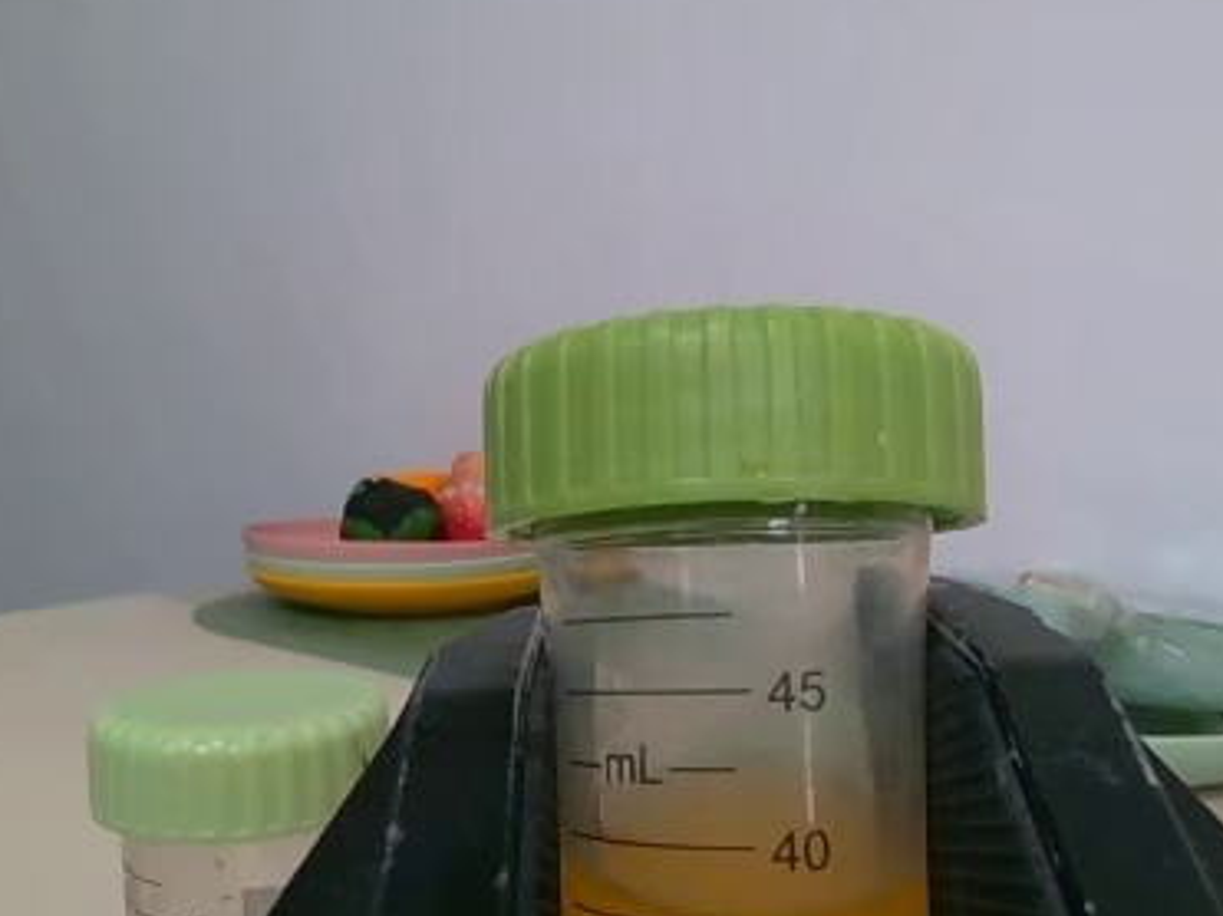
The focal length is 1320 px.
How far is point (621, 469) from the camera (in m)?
0.080
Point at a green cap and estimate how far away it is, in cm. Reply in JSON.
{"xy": [759, 400], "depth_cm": 7.9}
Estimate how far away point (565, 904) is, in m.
0.090
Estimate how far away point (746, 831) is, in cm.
8.4
